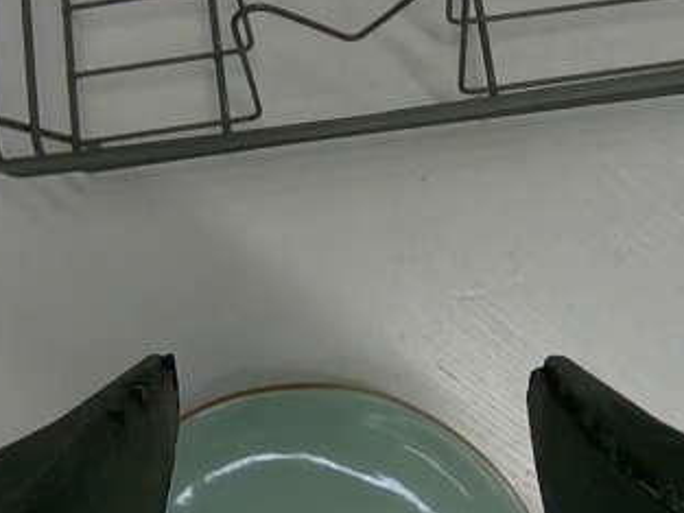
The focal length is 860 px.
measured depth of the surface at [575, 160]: 35.7 centimeters.
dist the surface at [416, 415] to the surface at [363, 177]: 10.0 centimeters.
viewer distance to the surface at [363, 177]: 36.0 centimeters.
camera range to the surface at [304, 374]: 35.0 centimeters.
